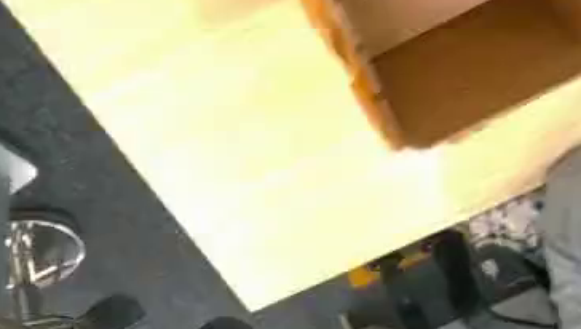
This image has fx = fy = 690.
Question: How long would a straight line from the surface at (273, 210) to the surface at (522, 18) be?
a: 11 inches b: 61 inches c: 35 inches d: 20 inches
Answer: a

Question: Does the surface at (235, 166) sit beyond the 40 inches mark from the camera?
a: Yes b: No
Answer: b

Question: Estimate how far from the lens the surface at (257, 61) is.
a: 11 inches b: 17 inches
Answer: b

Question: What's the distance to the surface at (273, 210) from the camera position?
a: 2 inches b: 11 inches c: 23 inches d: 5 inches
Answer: c

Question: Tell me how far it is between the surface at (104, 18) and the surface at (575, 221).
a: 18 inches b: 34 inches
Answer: a

